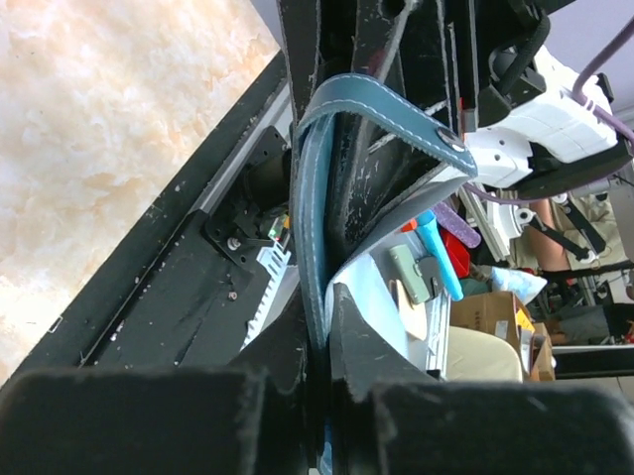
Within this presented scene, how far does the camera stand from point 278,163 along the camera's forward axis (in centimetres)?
45.7

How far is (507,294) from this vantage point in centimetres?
312.8

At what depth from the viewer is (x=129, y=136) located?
1.253 ft

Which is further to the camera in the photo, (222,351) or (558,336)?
(558,336)

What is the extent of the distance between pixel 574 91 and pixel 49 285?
1.432 feet

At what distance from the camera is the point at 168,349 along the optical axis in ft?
1.18

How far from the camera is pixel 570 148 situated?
1.351 feet

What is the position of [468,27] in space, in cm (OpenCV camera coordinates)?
(6.0, -8.4, 16.9)

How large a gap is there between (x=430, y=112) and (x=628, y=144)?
1.190 ft

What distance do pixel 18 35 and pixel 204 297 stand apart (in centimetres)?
25.4

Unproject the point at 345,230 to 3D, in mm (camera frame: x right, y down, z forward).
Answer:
(7, -2, 103)

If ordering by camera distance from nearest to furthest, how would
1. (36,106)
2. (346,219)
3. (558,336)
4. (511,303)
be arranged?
1. (346,219)
2. (36,106)
3. (511,303)
4. (558,336)

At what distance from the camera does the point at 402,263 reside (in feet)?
2.41

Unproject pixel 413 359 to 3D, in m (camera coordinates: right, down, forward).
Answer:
(0.163, 0.206, 0.721)

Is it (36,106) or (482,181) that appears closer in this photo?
(36,106)

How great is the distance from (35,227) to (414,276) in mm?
584

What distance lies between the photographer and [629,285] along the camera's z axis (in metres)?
4.16

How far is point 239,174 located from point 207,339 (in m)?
0.18

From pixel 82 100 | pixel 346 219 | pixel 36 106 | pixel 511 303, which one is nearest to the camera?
pixel 346 219

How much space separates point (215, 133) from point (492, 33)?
1.031 ft

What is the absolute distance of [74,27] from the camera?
1.189 ft

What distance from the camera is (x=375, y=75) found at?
0.13m
